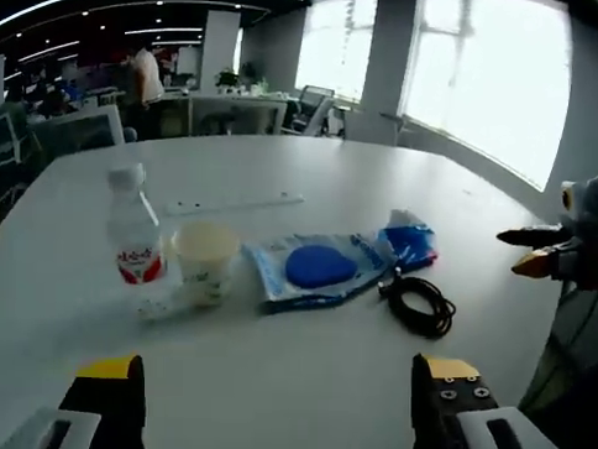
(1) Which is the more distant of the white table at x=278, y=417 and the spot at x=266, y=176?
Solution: The spot at x=266, y=176
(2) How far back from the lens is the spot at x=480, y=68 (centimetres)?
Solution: 168.8 cm
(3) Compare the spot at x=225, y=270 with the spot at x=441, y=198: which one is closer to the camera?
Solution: The spot at x=225, y=270
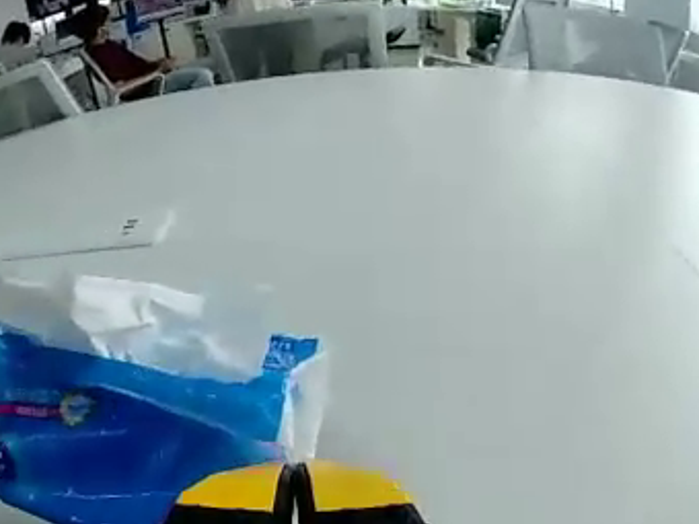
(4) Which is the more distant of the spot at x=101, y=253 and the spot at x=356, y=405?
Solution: The spot at x=101, y=253
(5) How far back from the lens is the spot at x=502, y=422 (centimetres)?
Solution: 21.2 cm
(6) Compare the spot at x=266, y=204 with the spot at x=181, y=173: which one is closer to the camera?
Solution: The spot at x=266, y=204
